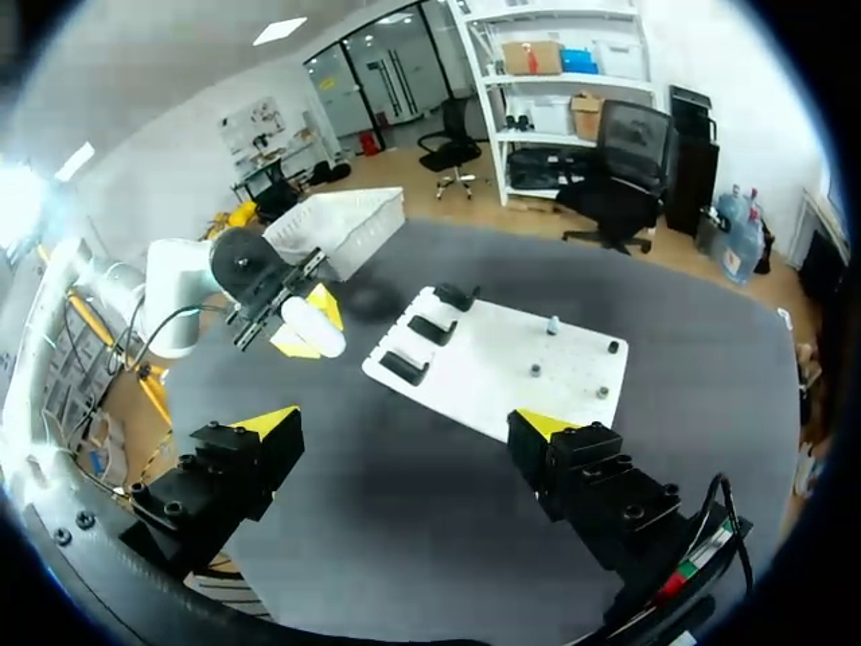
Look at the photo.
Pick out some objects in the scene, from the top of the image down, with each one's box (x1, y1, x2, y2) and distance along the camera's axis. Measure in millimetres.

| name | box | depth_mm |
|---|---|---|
| cardboard box | [572, 92, 604, 141] | 1026 |
| black office chair | [417, 98, 482, 199] | 1997 |
| white shelf | [496, 131, 596, 148] | 1562 |
| white plastic basket | [264, 187, 405, 281] | 689 |
| black plastic holder | [433, 284, 480, 312] | 374 |
| white board | [362, 288, 628, 441] | 309 |
| black plastic holder | [408, 315, 457, 346] | 350 |
| black plastic holder | [379, 351, 429, 386] | 322 |

